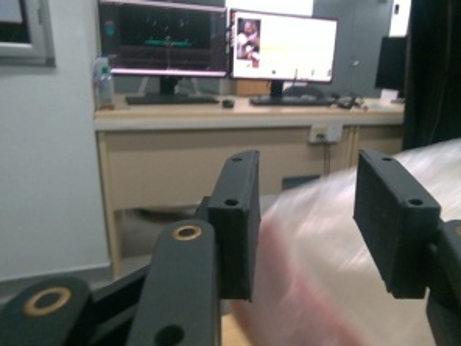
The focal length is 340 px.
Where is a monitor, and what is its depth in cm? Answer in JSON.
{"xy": [282, 44], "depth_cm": 181.8}
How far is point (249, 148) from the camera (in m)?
1.54
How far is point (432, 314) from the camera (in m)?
0.07
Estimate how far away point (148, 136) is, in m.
1.37
